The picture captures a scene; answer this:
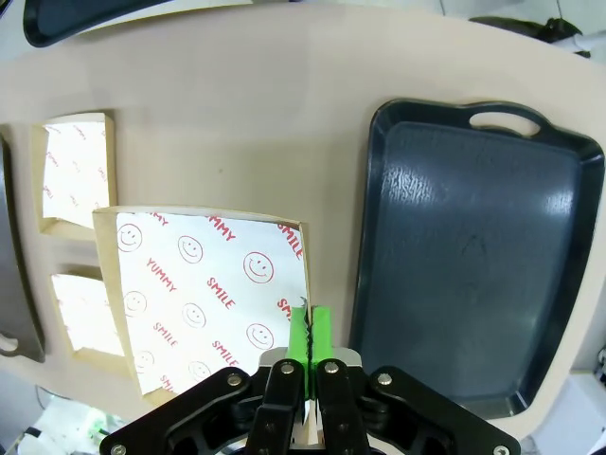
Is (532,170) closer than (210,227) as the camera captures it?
No

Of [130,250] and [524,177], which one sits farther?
[524,177]

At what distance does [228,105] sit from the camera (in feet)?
1.049

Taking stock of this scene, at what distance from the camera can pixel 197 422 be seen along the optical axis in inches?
3.25

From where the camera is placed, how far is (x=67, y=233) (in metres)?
0.370

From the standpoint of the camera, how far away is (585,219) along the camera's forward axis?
0.312 metres

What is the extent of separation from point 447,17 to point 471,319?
33.6 centimetres

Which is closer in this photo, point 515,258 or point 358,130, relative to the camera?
point 358,130

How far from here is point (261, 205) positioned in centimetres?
34.8

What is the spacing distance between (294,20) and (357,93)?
9.7 cm

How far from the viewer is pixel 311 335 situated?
0.124 metres

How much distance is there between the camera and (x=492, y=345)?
37.9 centimetres

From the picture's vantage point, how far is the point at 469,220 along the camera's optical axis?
13.20 inches

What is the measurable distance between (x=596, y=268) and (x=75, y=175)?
684 millimetres

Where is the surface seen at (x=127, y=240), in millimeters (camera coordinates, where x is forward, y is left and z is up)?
(160, 93, -2)

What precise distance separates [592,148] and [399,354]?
33.8 cm

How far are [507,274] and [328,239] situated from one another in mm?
215

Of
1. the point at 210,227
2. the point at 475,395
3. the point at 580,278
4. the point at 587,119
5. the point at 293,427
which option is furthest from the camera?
the point at 475,395

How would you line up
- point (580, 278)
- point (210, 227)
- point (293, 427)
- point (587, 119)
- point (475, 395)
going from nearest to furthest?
point (293, 427), point (210, 227), point (587, 119), point (580, 278), point (475, 395)

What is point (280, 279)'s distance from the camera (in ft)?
0.504

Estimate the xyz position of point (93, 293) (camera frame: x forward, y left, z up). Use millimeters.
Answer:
(387, 281, -76)

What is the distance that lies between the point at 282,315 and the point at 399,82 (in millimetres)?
254

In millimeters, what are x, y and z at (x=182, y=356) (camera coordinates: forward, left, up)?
(174, 69, -67)
